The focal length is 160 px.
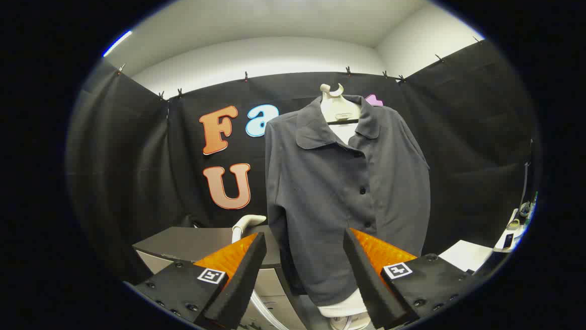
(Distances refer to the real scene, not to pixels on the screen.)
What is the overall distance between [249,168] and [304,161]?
70.3 centimetres

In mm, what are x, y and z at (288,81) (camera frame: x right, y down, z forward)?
(-42, -703, 1076)

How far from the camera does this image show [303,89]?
1.067m

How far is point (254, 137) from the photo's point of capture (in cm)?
102.5

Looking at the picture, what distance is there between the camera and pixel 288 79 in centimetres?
108.0

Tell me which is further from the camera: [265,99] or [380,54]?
[380,54]

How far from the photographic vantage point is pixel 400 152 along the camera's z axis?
1.261 feet

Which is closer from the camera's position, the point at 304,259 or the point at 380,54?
the point at 304,259

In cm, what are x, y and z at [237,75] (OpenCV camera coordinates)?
(-46.0, -81.7, 108.8)

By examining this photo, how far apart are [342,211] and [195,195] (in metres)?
1.046

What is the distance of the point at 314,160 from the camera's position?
37.6 cm

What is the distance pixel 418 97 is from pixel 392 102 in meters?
0.280

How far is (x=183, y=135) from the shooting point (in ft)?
3.348

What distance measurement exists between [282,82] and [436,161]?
1.352 metres

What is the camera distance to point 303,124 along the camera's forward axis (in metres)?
0.397

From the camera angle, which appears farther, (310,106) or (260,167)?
(260,167)

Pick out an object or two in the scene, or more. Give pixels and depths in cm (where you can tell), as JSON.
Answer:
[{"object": "clear hose", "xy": [267, 313]}, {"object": "garment steamer", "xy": [245, 224], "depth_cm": 50.8}, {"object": "pale hanger form", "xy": [337, 106]}, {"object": "dark grey buttoned shirt", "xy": [345, 189], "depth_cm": 36.4}, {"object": "grey cabinet", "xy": [192, 245], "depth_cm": 42.3}, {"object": "white table", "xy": [471, 255]}]

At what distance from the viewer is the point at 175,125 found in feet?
3.302
